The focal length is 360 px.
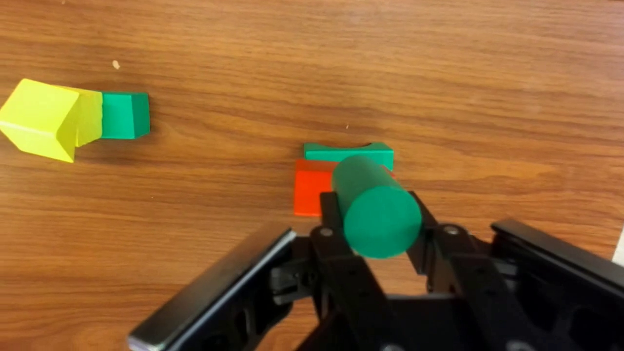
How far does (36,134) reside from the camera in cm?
18.4

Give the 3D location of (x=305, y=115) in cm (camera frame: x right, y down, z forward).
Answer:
(-0.5, -4.5, 26.3)

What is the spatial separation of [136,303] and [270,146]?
17.2 cm

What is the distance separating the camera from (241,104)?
0.851ft

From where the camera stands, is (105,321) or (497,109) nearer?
(497,109)

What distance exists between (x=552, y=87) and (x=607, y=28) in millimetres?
53

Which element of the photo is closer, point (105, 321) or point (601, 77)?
point (601, 77)

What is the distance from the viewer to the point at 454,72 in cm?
25.8

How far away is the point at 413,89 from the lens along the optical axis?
0.260m

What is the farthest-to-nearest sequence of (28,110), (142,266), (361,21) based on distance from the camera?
(142,266), (361,21), (28,110)

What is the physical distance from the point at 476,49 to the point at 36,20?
11.96 inches

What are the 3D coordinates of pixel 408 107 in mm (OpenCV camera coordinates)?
(70, -51, 263)

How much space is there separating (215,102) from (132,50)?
6.6cm

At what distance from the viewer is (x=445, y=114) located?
0.870 ft

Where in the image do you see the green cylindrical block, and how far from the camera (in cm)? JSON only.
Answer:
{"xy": [382, 222], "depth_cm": 14.3}

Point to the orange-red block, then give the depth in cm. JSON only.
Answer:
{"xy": [311, 191], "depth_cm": 21.3}

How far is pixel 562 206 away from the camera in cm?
28.7

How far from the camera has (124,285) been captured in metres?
0.288

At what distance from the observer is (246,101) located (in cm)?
25.9
